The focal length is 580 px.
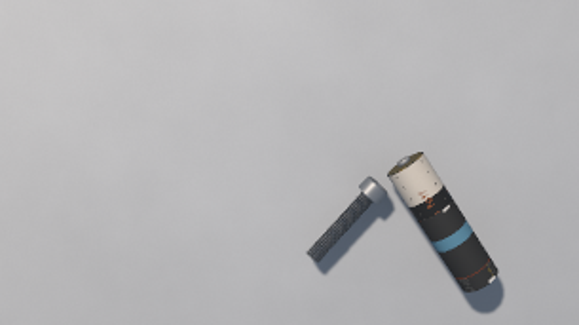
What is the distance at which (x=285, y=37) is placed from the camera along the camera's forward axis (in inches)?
7.73

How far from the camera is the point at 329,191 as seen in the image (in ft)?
0.662

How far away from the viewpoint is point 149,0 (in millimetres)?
198

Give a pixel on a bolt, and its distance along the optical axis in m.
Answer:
(348,217), 0.195 m

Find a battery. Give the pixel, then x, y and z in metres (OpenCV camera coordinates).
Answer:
[443,223], at (0.051, 0.020, 0.186)

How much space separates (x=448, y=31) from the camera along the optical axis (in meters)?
0.192

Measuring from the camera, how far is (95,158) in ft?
0.678
